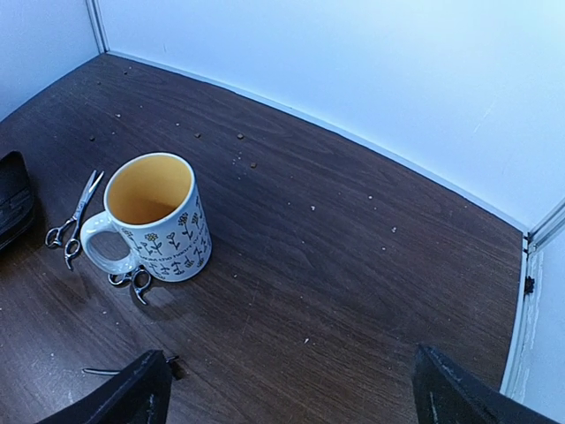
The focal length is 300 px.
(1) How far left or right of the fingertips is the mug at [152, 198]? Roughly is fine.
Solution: Left by 14 cm
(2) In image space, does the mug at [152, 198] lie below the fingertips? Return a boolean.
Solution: False
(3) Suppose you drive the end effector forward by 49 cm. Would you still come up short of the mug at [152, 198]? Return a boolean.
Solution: False
